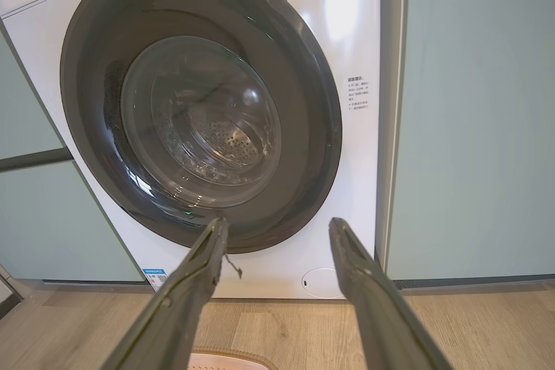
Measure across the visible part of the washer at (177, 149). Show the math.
True size ≈ 58.9 cm
Opposite edges: (69, 149), (377, 149)
Size in pixels = 377 − 69 = 308 px
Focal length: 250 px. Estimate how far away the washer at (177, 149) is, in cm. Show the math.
Depth = focal length × true size ÷ size in pixels = 250 × 58.9 ÷ 308 = 47.8 cm
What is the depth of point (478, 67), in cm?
35.8
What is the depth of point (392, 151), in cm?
43.3
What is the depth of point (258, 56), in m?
0.362
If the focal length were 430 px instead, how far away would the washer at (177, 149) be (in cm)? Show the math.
Depth = focal length × true size ÷ size in pixels = 430 × 58.9 ÷ 308 = 82.2 cm
